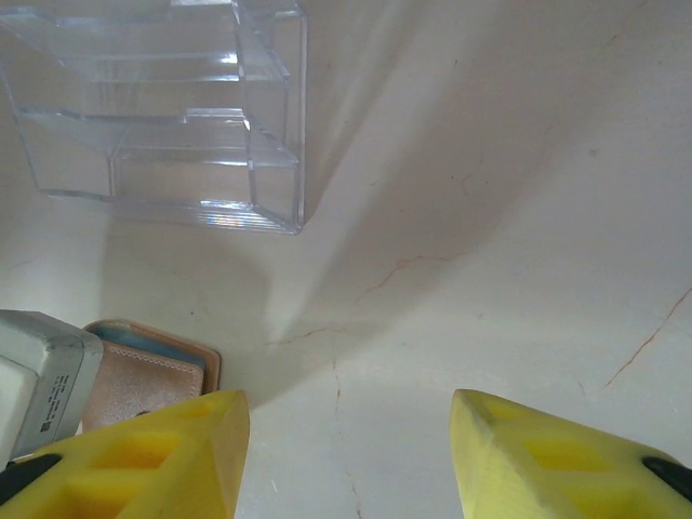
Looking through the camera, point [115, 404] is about 0.251 m away.
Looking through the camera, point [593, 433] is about 0.071 m away.
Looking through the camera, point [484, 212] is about 0.179 m away.
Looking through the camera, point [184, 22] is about 0.192 m away.
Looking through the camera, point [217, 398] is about 0.084 m away.
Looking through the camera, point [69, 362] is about 0.148 m away.
